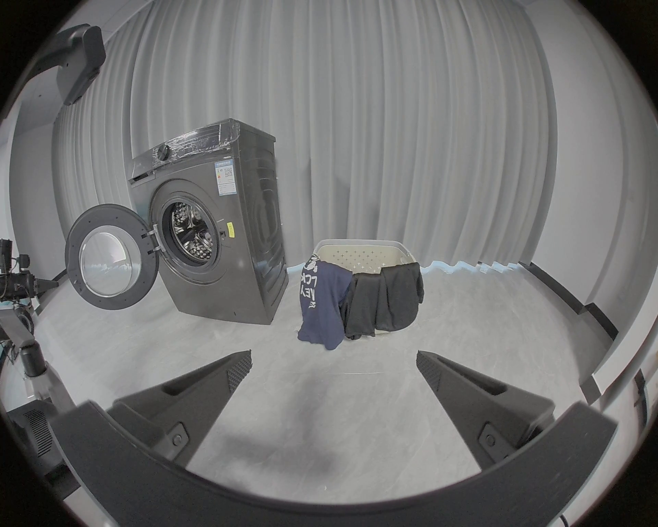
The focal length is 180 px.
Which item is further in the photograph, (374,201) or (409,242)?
(409,242)

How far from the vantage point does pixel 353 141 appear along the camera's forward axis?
845mm

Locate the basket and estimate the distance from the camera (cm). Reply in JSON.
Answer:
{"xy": [363, 255], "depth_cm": 83.4}

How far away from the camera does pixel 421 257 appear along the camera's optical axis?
1223 mm

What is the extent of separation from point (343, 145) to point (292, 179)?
362 mm

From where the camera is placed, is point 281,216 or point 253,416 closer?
point 253,416

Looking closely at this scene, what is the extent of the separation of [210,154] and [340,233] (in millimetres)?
869

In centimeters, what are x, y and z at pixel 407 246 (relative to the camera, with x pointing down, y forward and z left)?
(-11.4, 117.0, -53.8)

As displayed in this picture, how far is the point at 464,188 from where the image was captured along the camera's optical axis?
0.963 metres

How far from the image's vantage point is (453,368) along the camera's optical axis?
0.231 ft

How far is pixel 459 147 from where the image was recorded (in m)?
0.828

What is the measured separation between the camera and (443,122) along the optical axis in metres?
0.759

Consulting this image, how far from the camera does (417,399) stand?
0.487 meters

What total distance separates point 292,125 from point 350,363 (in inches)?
49.38

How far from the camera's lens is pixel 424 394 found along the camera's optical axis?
49.9 centimetres

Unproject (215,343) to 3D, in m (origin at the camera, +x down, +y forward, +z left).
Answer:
(0.371, 0.695, 0.528)

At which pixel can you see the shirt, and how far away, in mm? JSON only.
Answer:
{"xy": [318, 298], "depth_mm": 594}

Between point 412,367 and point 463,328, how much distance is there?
377 mm

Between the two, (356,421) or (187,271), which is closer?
(356,421)
